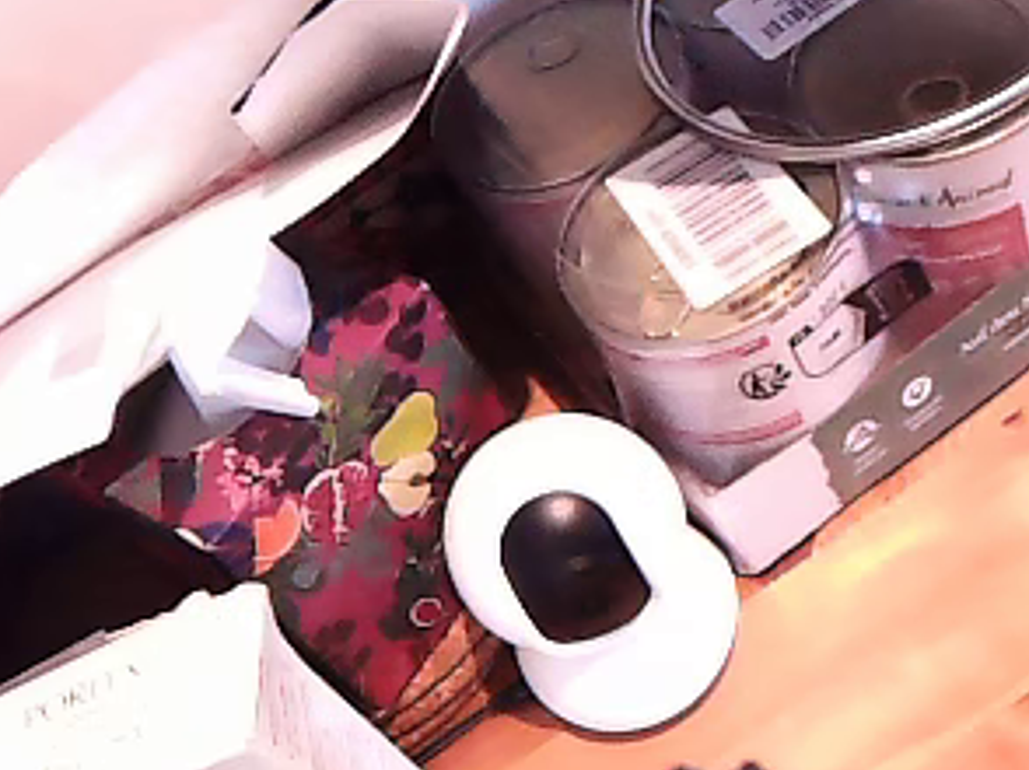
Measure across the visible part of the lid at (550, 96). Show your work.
Actual size ≈ 8.5 cm
Endpoints: (434, 127), (634, 74)
Size in the image = sqrt((634 - 434)^2 + (127 - 74)^2) = 207 px
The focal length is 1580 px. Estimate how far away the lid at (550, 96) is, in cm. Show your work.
Distance = focal length * actual size / size in the image = 1580 * 8.5 / 207 = 64.9 cm
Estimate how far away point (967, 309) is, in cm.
59.6
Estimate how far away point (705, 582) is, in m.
0.580
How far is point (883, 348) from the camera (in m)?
0.588
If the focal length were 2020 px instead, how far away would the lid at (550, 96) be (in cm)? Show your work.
Distance = focal length * actual size / size in the image = 2020 * 8.5 / 207 = 82.9 cm
